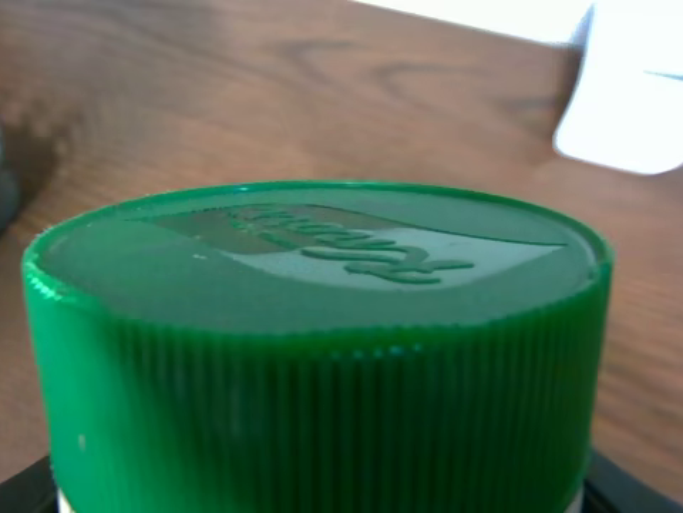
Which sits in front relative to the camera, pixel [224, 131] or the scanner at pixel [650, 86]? scanner at pixel [650, 86]
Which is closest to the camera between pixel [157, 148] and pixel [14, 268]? pixel [14, 268]
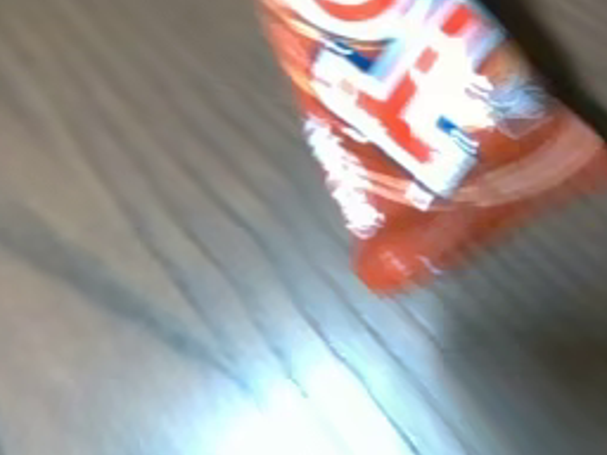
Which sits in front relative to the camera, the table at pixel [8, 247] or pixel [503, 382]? pixel [503, 382]
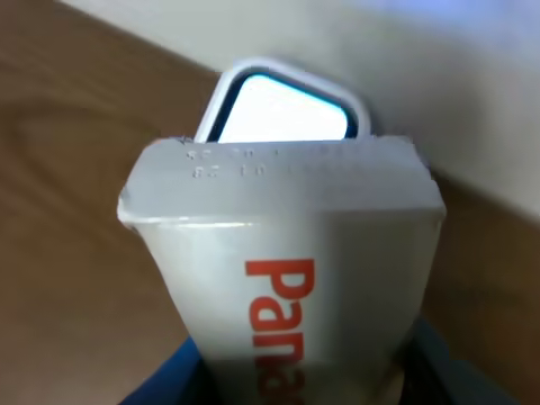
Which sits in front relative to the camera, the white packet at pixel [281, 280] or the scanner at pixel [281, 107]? white packet
